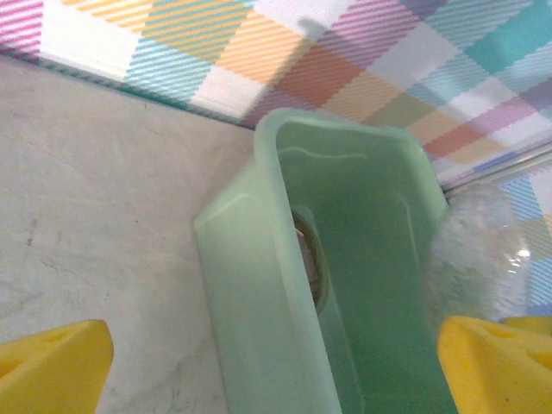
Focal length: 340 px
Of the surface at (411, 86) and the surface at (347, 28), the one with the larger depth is the surface at (411, 86).
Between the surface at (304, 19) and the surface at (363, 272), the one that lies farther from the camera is the surface at (363, 272).
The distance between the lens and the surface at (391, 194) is 42.9 cm.
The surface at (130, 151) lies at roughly 39.5 cm from the camera.
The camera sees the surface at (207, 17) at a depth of 35.1 cm.
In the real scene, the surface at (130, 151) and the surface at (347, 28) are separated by 28.5 cm, point to point.
